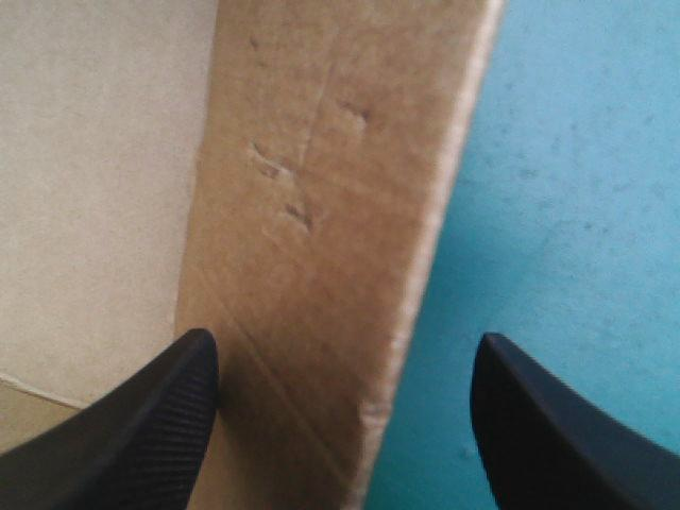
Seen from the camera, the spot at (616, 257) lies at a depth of 17.6 centimetres.
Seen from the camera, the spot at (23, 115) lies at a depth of 20.0 centimetres.
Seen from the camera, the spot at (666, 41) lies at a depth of 16.7 centimetres.
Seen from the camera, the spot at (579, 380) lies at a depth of 18.2 centimetres.
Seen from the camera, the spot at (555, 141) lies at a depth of 17.5 centimetres.
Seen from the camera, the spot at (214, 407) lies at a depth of 11.9 centimetres.
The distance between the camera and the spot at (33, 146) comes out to 20.1 centimetres.
